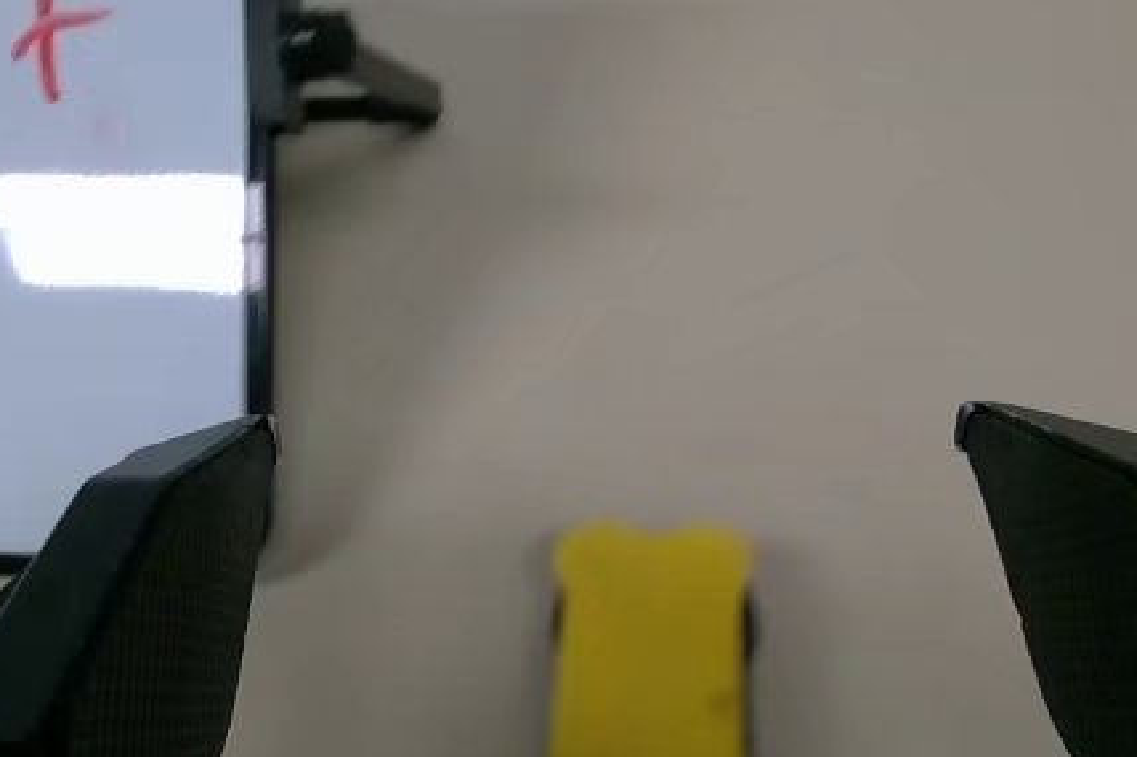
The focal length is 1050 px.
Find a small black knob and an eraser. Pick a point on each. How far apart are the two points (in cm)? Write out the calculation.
Small black knob: at (341, 62), depth ≈ 22.2 cm
Eraser: at (646, 737), depth ≈ 19.3 cm
Gap across the image ≈ 14.6 cm
Depth gap = 22.2 − 19.3 = 2.9 cm
Distance = √(gap across the image² + depth gap²) = √(14.6² + 2.9²) = 14.9 cm
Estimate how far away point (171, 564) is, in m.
0.075
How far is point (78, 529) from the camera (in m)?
0.071
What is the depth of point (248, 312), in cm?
21.7
